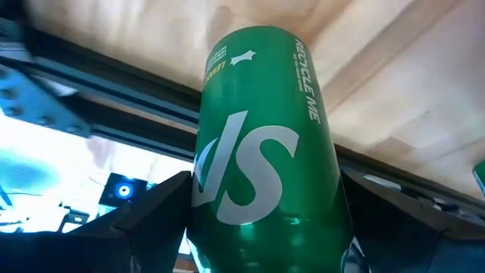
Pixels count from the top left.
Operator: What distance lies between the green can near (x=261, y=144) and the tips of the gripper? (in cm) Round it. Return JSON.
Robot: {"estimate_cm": 3}
